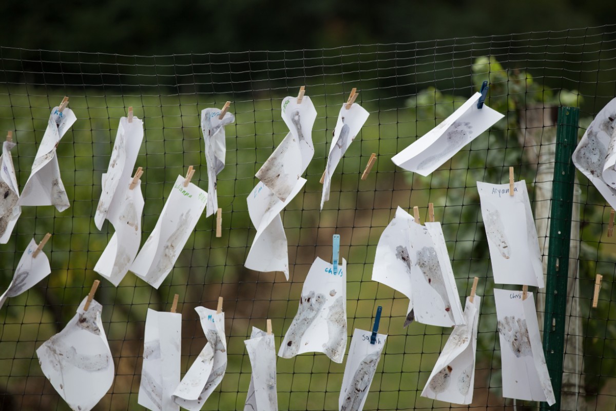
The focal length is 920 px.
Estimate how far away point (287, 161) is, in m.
2.264
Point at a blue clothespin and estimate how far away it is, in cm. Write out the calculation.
Location: (335, 253)
Opposite edges: (335, 275), (336, 234)
Apparent span = √((336 − 335)² + (275 − 234)²) = 41 px
True span ≈ 9.8 cm
Distance = focal length × true span ÷ apparent span = 920 × 9.8 ÷ 41 = 219.9 cm
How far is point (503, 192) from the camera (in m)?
2.254
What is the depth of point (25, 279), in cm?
235.7
